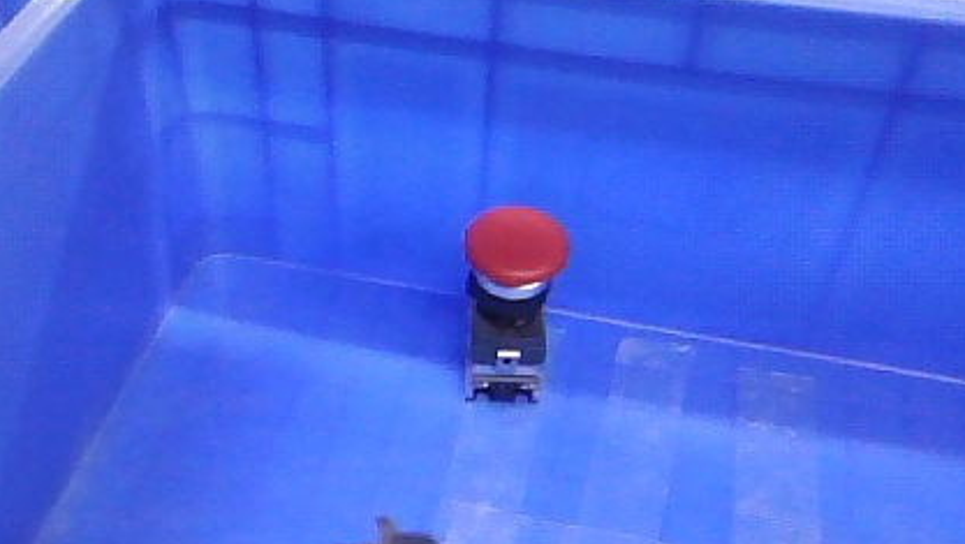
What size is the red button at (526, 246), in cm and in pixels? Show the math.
Physical span ≈ 3.7 cm
Opposite edges: (466, 246), (568, 246)
Apparent span = 568 - 466 = 102 px
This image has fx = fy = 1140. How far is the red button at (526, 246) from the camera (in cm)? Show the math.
Depth = focal length · physical span / apparent span = 1140 · 3.7 / 102 = 41.4 cm
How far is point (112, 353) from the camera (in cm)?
45.7
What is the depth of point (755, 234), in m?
0.44
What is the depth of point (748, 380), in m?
0.47
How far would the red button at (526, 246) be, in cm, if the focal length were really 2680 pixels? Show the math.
Depth = focal length · physical span / apparent span = 2680 · 3.7 / 102 = 97.2 cm
